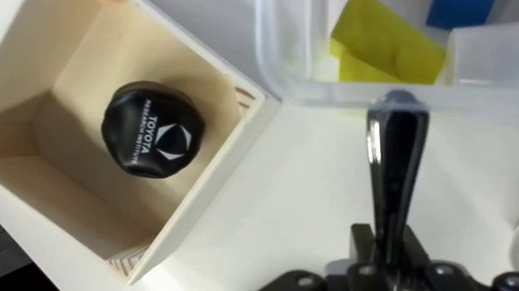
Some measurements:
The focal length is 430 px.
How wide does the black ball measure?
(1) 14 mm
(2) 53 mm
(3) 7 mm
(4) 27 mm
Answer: 2
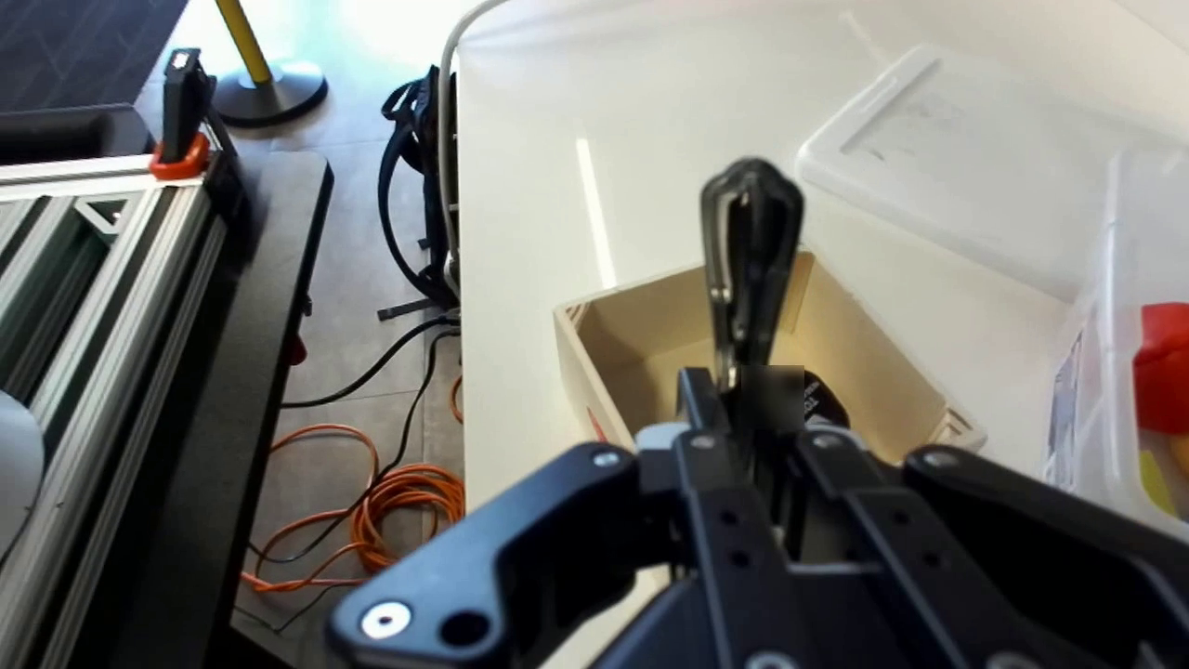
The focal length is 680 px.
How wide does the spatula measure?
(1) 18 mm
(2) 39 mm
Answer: 1
